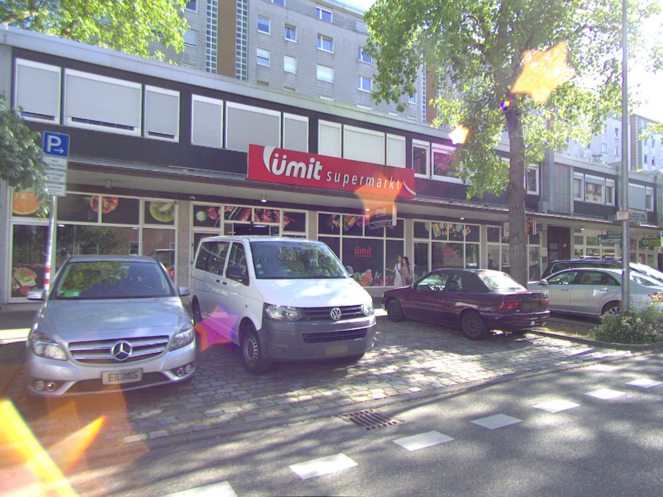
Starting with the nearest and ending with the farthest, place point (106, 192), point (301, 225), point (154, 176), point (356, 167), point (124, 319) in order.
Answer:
point (124, 319) → point (154, 176) → point (106, 192) → point (356, 167) → point (301, 225)

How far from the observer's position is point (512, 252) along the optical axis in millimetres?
11159

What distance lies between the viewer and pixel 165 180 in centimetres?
1055

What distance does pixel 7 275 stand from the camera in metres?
10.4

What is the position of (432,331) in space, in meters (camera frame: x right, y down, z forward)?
(2.27, 1.80, 9.25)

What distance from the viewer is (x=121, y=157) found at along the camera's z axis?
11911mm

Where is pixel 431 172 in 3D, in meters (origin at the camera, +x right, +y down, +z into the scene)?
(5.43, -4.00, 22.48)

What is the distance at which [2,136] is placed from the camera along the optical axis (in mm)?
5584

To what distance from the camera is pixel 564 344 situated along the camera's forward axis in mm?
8254

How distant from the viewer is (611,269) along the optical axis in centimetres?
1114

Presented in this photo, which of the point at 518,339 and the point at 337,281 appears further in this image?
the point at 518,339

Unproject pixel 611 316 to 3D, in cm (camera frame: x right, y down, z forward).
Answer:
(585, 137, 873)

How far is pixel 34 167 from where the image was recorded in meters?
6.48

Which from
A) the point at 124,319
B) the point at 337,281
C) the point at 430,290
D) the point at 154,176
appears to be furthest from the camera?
the point at 154,176

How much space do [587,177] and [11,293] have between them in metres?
27.8

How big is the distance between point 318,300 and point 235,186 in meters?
6.99

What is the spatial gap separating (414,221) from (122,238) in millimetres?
14416

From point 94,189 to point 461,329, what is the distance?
10450 mm

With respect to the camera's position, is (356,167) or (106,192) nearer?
(106,192)

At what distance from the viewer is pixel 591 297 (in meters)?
11.1

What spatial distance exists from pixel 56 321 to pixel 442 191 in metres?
16.6

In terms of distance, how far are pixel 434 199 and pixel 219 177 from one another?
31.2ft

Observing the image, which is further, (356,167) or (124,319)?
(356,167)
